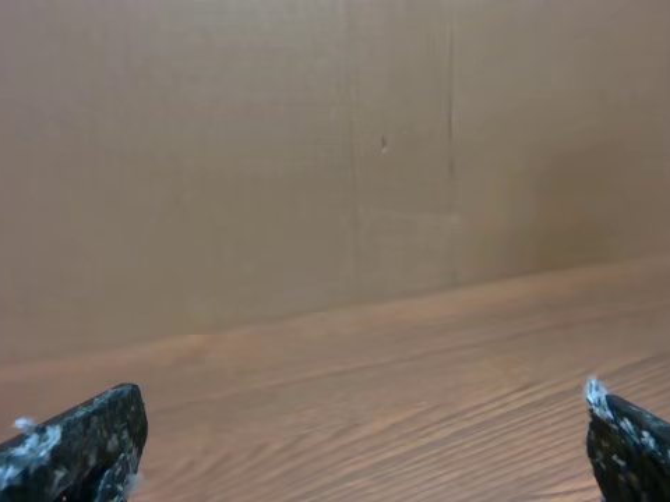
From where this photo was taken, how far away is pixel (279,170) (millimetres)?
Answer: Its depth is about 603 millimetres.
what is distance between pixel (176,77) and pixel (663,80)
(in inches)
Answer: Looks like 27.9 inches.
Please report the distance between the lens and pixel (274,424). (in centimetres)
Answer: 43.3 centimetres.
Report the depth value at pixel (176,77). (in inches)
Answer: 21.8 inches from the camera.
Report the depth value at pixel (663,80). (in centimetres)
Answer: 65.9 centimetres, roughly.
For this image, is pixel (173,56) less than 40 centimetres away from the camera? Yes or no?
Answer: no
